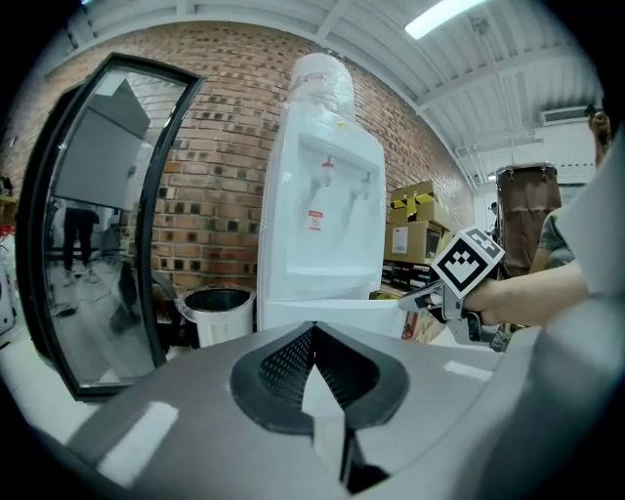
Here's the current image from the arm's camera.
Operator: How much farther from the viewer is pixel column 260, row 186 than pixel column 197, row 237? Report lengths in cm. Format: JSON
Robot: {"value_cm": 10.0}
Operator: Work out which of pixel column 397, row 322 and pixel column 438, row 183 is closer to the camera. Format: JSON
Robot: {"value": "pixel column 397, row 322"}
Operator: More than 30 centimetres between the camera and pixel column 238, row 210? Format: JSON
Robot: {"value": true}
Operator: How far away does pixel column 438, row 176 sit from the point where this was shot? Report lengths in cm. Format: JSON
Robot: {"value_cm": 152.4}
